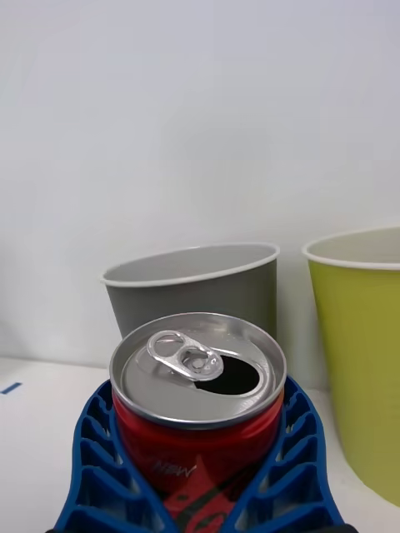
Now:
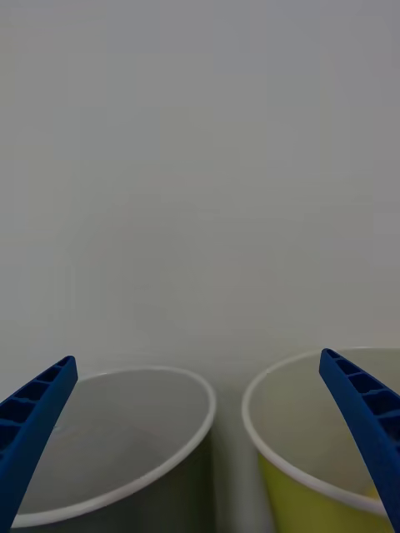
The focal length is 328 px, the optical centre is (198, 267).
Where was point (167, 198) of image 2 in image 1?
[247, 90]
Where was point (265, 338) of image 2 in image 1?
[324, 211]
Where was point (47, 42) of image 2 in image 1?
out of view
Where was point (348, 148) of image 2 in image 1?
out of view
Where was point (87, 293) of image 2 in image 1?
[177, 177]
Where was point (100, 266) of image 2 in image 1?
[188, 154]
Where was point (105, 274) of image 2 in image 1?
[192, 160]
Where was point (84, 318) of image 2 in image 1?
[174, 198]
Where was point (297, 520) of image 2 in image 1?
[336, 299]
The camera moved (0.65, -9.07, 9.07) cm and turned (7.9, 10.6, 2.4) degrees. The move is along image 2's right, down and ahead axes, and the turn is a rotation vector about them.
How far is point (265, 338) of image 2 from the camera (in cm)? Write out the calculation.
In image 1: (324, 211)
Lens distortion: small
Without the rotation = (324, 211) rotated by (-7.9, -10.6, -2.4) degrees = (256, 255)
Disparity in y = 255 - 338 = -83 px
Pixels from centre = 255 - 267 = -12 px
Depth = (focal length × move down - pixels from centre × move ahead) / disparity = (328 × (-9.07) - (-12) × 9.07) / (-83) = (-2974.96 - (-108.84)) / (-83) = -2866.12 / (-83) = 34.5 cm
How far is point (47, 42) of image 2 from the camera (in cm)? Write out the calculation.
In image 1: out of view, so can't triangulate
Depth by eye ≈ 34.8 cm
